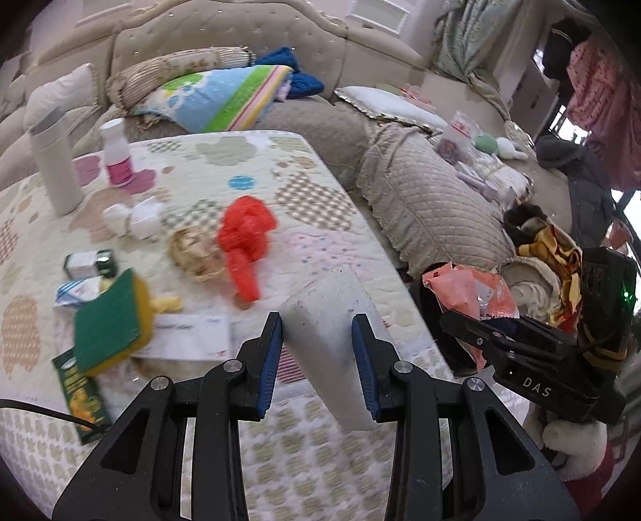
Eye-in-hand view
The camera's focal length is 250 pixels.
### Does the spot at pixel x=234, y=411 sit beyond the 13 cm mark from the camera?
Nope

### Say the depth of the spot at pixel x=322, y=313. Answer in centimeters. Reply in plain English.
From where the picture was taken, the spot at pixel x=322, y=313 is about 11.9 cm away.

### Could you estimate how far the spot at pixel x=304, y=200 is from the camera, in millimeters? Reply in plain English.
The distance between the lens and the spot at pixel x=304, y=200 is 369 mm.

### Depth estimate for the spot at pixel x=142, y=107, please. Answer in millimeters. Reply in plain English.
The camera is separated from the spot at pixel x=142, y=107 by 617 mm.

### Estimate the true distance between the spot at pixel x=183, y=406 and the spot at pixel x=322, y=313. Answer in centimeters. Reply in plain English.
Measured in 3D, the distance from the spot at pixel x=183, y=406 to the spot at pixel x=322, y=313 is 7.7 cm.

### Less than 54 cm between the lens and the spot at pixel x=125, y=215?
Yep

